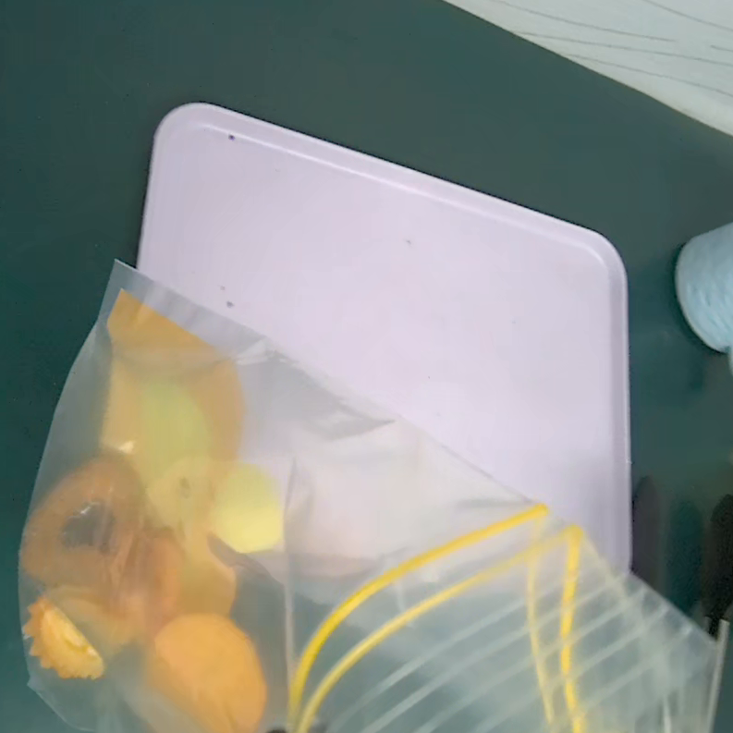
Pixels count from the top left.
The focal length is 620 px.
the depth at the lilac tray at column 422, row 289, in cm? 44.6 centimeters
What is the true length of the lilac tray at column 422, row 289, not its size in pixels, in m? 0.398 meters
